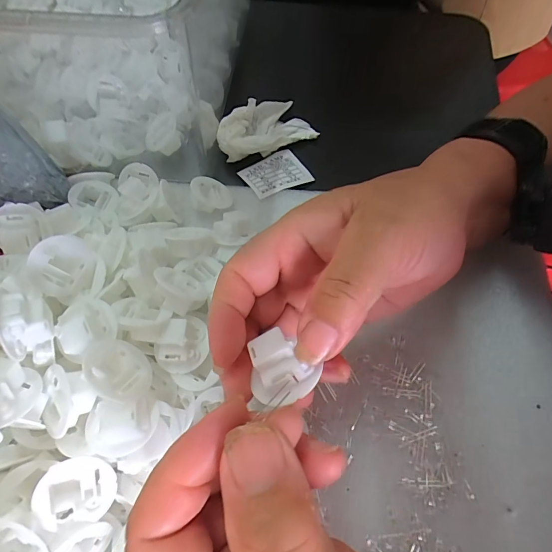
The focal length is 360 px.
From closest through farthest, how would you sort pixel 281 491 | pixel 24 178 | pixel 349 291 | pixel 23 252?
pixel 281 491, pixel 349 291, pixel 23 252, pixel 24 178

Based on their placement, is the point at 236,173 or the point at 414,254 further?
the point at 236,173

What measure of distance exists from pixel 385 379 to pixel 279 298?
9.5 centimetres

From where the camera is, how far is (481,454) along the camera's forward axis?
20.6cm

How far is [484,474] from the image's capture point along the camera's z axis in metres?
0.202

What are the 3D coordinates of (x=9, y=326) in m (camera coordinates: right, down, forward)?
(-0.113, 0.021, 0.153)

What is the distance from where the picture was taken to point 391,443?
20.7cm

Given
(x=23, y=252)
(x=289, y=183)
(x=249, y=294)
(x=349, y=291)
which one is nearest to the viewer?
(x=349, y=291)

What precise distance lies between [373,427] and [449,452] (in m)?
0.043

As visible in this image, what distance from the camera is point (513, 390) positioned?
220mm

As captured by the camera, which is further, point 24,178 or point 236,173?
point 236,173

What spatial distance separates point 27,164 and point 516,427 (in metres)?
0.344

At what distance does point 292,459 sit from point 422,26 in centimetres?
52.3

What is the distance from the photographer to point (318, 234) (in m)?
0.156

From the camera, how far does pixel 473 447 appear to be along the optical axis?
0.677 feet

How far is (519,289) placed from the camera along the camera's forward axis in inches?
9.87

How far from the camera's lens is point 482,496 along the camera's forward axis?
0.197 m

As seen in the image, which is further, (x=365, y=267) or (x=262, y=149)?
(x=262, y=149)

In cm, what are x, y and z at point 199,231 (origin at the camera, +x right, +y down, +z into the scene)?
(-5.3, -3.1, 25.3)

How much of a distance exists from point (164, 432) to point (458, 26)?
528mm

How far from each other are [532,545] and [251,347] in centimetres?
18.4

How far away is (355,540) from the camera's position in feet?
0.616

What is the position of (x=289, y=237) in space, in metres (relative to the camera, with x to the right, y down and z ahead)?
(0.006, -0.017, 0.156)
